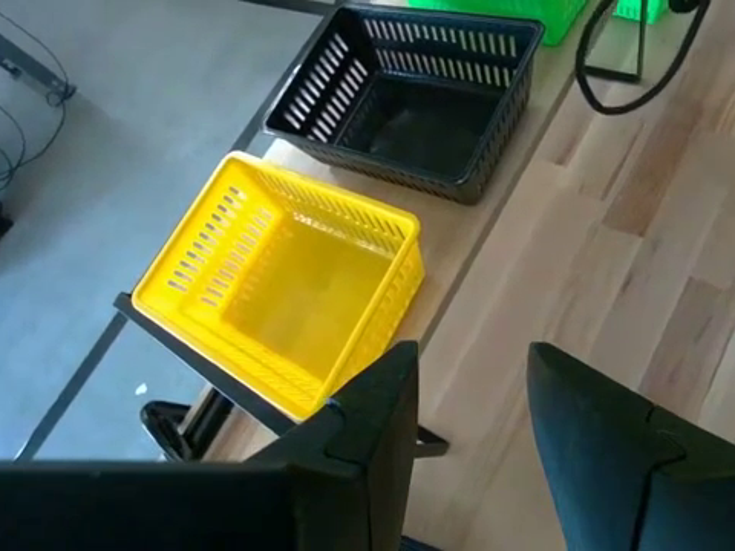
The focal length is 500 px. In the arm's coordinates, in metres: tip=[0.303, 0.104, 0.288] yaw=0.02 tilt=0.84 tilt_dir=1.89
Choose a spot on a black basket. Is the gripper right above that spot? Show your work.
Black basket: at (400, 100)
Going straight down, the gripper lands at: (580, 470)
Error right in the image ~ -0.094 m
Error up in the image ~ 0.263 m
Image right, in the arm's axes = (cos(yaw), sin(yaw)) = (cos(0.02), sin(0.02)) = (1.000, 0.020)
Image up, in the arm's axes = (-sin(yaw), cos(yaw)) = (-0.020, 1.000)
Move = error right * image right + error up * image up = -0.094 * (1.000, 0.020) + 0.263 * (-0.020, 1.000) = (-0.099, 0.261) m
New position = tip + move = (0.303, 0.104) + (-0.099, 0.261) = (0.204, 0.365) m
Distance to move = sqrt((-0.099)**2 + 0.261**2) = 0.279 m
Lined up (within 0.02 m)? 0.279 >= 0.02, so no
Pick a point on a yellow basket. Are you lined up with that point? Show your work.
Yellow basket: at (282, 280)
Going straight down, the gripper lands at: (580, 470)
Error right in the image ~ -0.178 m
Error up in the image ~ 0.120 m
Image right, in the arm's axes = (cos(yaw), sin(yaw)) = (cos(0.02), sin(0.02)) = (1.000, 0.020)
Image up, in the arm's axes = (-sin(yaw), cos(yaw)) = (-0.020, 1.000)
Move = error right * image right + error up * image up = -0.178 * (1.000, 0.020) + 0.120 * (-0.020, 1.000) = (-0.180, 0.116) m
New position = tip + move = (0.303, 0.104) + (-0.180, 0.116) = (0.123, 0.220) m
Distance to move = sqrt((-0.180)**2 + 0.116**2) = 0.214 m
Lined up (within 0.02 m)? 0.214 >= 0.02, so no
